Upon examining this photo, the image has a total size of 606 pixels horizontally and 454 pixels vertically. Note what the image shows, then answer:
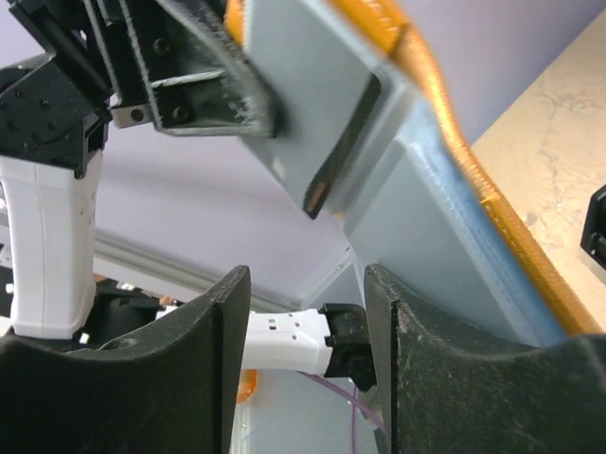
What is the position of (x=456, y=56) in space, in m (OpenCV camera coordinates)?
(0.214, -0.254, 0.532)

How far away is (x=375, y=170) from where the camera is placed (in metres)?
0.126

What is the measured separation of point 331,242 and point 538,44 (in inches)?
18.29

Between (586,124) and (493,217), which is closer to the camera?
(493,217)

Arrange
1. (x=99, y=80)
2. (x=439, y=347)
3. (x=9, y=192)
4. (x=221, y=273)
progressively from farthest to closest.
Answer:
(x=221, y=273)
(x=9, y=192)
(x=99, y=80)
(x=439, y=347)

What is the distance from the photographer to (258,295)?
0.817 meters

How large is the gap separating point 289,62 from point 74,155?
208mm

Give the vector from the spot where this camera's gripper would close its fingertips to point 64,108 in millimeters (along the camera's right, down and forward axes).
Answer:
(-154, -95, 84)

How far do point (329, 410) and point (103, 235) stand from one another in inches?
20.00

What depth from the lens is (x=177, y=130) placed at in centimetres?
17.5

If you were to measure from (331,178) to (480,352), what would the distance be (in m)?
0.088

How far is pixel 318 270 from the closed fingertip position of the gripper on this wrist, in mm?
653

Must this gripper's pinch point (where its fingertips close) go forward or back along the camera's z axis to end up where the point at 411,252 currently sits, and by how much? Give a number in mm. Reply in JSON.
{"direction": "back", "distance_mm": 26}

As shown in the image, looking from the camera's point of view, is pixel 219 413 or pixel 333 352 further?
pixel 333 352

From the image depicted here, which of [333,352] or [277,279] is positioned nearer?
[333,352]

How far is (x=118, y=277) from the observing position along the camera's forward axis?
70.4cm

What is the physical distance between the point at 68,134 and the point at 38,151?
1.03 inches

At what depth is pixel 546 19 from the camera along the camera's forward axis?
505 mm

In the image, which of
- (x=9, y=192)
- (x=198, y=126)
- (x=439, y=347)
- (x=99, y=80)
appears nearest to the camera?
(x=439, y=347)

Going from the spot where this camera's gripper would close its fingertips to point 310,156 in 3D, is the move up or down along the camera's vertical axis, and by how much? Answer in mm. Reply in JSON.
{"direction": "up", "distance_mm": 43}

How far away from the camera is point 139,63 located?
168 millimetres

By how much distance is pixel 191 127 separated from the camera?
17.2 centimetres

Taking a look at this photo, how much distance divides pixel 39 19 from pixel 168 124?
0.397ft

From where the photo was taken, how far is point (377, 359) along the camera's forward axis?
0.115m

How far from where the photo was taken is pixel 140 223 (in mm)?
676

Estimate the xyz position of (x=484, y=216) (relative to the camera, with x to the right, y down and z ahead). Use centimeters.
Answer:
(4.6, -0.4, 9.8)

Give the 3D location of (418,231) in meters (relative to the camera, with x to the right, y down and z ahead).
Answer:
(0.034, 0.000, 0.117)
